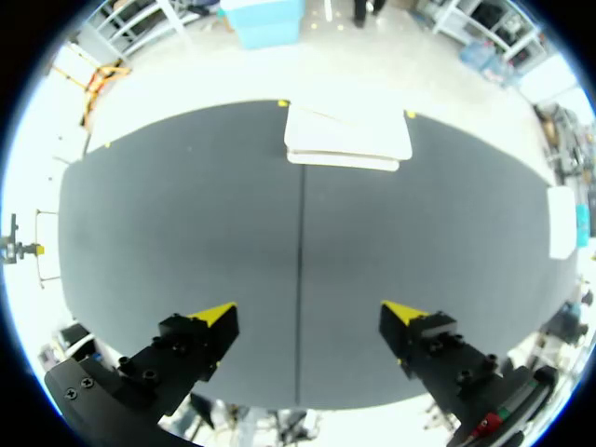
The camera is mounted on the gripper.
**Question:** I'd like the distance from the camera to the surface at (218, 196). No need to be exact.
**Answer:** 328 mm

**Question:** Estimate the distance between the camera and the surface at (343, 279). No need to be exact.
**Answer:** 328 mm

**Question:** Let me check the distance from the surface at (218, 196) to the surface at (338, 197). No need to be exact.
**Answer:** 213 mm

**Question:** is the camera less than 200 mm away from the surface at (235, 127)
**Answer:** no

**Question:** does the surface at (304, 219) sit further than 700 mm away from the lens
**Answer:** no

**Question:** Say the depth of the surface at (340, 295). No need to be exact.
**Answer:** 328 mm

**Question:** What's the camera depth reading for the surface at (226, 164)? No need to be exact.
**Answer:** 328 mm

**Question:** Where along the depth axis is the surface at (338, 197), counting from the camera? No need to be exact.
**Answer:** 328 mm

